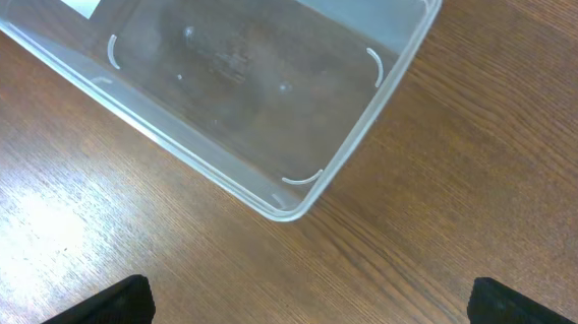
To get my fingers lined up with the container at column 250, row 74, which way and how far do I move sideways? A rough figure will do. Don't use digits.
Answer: left: six centimetres
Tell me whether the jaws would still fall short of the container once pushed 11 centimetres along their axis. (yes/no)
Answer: yes
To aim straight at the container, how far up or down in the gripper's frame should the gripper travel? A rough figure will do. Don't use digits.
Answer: up: two centimetres
